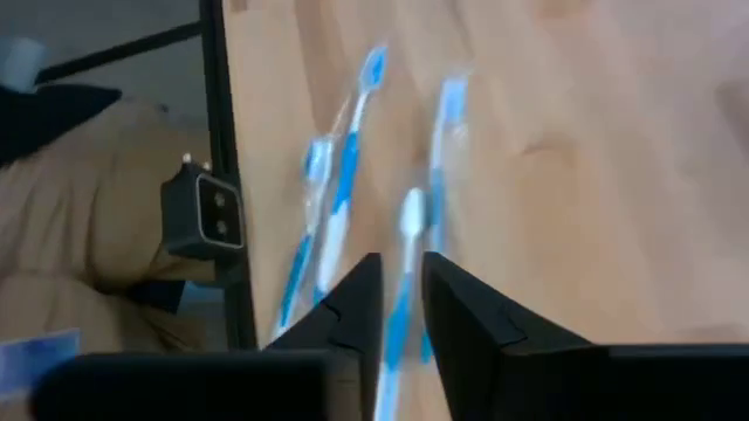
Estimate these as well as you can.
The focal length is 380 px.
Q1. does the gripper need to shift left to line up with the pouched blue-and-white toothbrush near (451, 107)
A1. No

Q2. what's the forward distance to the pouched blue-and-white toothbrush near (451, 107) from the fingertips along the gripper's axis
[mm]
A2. Along the tool axis, the pouched blue-and-white toothbrush near (451, 107) sits beyond the tool tip by 175 mm.

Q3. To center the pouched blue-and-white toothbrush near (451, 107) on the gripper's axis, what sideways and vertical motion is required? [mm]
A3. To center the pouched blue-and-white toothbrush near (451, 107) on the tool axis, the gripper moves 43 mm to the right and 27 mm up.

